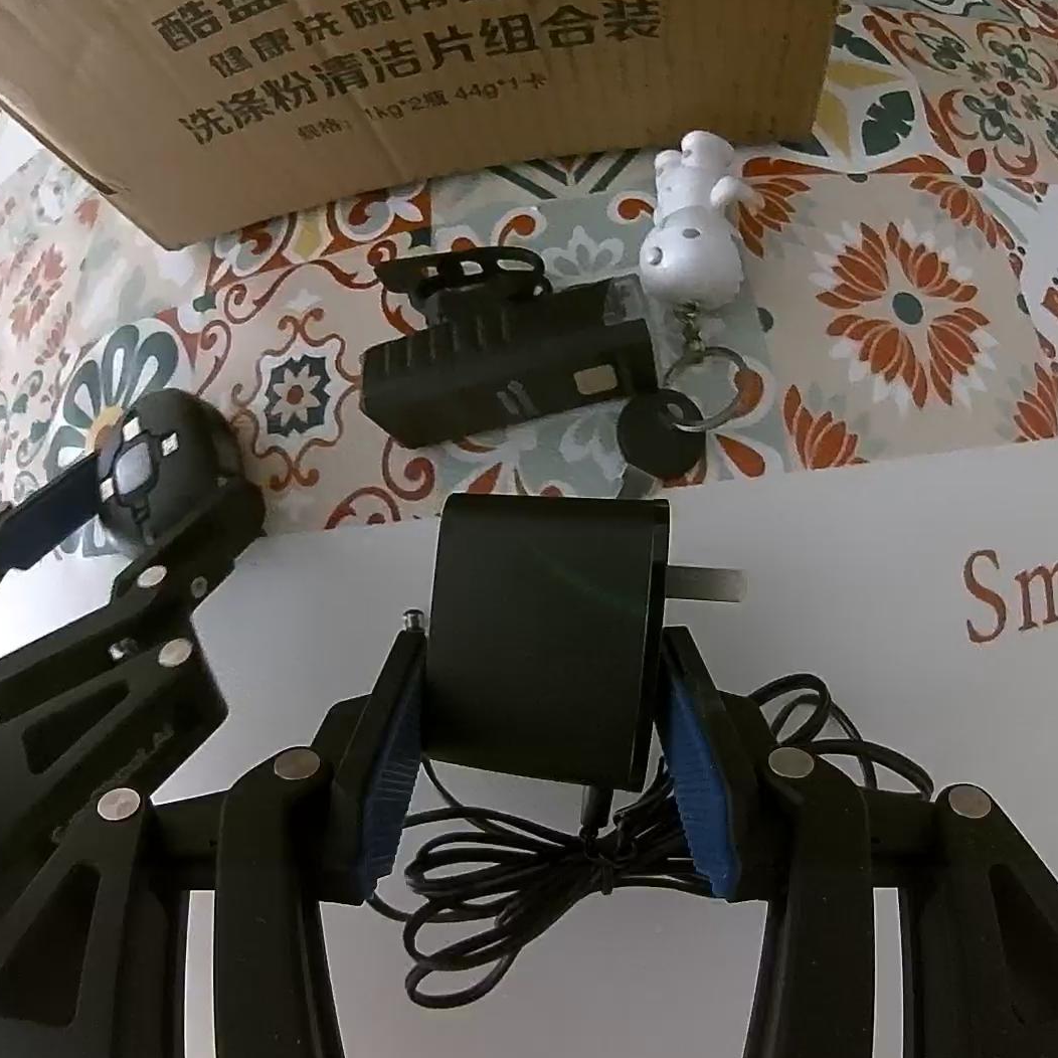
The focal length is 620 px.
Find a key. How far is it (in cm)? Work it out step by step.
Pixel: (659, 453)
Endpoints: (660, 390), (661, 480)
Span in pixels = sqrt((661 - 660)**2 + (480 - 390)**2) = 90 px
Actual span ~ 2.2 cm
Distance = focal length * actual span / span in pixels = 620 * 2.2 / 90 = 15.2 cm
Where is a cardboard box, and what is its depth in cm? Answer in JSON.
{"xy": [256, 7], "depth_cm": 10.2}
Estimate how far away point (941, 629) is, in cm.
13.1
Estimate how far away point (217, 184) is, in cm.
16.5
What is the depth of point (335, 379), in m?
0.177
